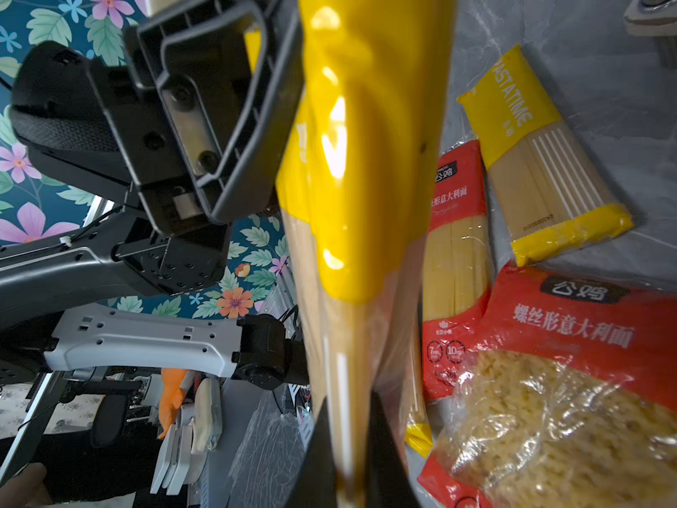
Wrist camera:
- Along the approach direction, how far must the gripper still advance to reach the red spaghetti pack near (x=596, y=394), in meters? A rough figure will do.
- 0.06 meters.
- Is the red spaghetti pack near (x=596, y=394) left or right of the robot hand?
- Right.
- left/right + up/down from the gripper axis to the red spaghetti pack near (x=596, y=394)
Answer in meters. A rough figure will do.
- 0.15 meters to the right and 0.07 meters down.
